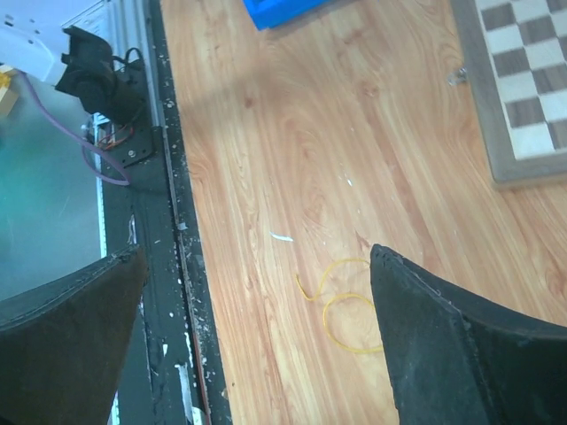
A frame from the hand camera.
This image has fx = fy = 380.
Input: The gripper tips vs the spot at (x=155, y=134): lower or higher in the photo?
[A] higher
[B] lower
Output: B
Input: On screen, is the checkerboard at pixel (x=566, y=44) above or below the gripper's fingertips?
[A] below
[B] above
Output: B
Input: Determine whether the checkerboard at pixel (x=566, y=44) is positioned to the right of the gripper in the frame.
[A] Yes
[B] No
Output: A
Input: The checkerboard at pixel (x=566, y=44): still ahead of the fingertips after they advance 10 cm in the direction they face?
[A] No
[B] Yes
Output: B
